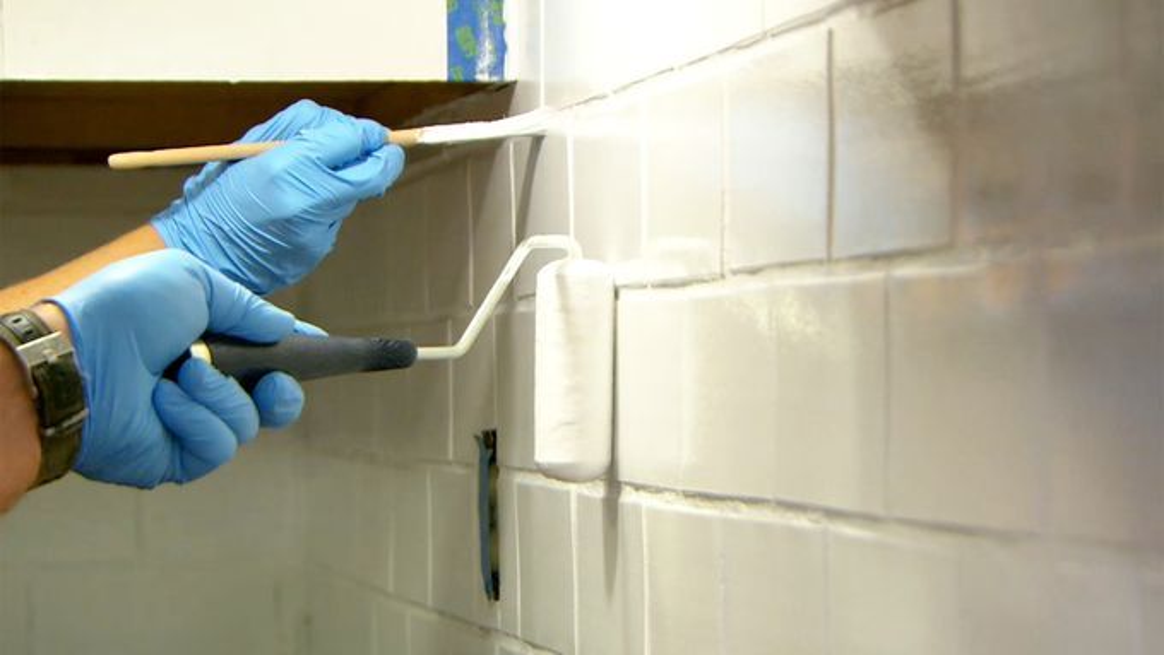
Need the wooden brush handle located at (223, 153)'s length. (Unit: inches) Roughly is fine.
6 in.
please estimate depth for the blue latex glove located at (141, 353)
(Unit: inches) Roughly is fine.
That's 37 in.
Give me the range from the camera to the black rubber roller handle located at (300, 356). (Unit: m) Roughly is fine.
0.97 m or so.
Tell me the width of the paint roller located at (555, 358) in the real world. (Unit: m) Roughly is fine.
The paint roller located at (555, 358): about 0.11 m.
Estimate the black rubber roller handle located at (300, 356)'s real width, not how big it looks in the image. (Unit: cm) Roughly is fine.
About 2 cm, judging by the image.
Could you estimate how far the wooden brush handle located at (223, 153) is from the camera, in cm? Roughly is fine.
Approximately 110 cm.
